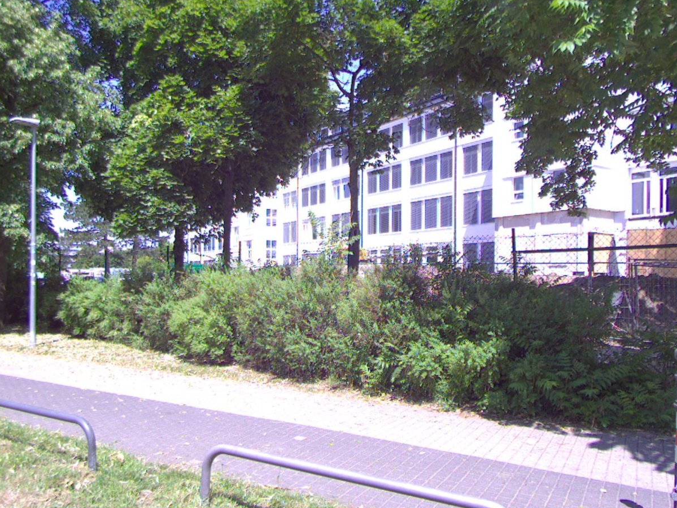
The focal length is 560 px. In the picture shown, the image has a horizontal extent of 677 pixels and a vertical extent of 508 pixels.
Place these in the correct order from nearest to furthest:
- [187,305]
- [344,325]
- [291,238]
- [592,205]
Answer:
[344,325] → [187,305] → [592,205] → [291,238]

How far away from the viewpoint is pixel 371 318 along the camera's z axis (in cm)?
802

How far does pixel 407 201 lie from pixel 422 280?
157 feet

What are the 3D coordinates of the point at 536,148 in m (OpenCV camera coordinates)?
(2.66, -1.37, 7.91)

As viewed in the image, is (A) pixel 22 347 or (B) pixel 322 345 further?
(A) pixel 22 347

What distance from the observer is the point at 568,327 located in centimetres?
638

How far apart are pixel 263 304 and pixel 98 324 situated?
517 cm

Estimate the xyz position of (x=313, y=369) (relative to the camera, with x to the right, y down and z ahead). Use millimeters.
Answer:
(-380, 1681, 8313)

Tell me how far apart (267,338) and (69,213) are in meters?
63.6

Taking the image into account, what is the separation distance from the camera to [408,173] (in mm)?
55676

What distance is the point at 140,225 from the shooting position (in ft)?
35.3

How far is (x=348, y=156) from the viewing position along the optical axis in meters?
9.80

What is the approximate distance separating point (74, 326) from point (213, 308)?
5.22 m

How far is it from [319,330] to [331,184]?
59.1 m

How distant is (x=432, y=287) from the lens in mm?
8192

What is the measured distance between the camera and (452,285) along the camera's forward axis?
25.1 feet

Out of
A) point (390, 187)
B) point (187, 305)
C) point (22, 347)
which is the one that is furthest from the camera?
point (390, 187)

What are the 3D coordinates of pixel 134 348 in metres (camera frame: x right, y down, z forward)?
(-3.97, 1.77, 10.46)

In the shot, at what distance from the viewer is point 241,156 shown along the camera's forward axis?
13049mm

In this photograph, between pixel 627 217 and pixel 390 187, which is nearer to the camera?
pixel 627 217

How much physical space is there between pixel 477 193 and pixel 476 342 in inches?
1716

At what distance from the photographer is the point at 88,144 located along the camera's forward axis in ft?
40.6

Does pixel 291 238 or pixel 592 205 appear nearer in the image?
pixel 592 205
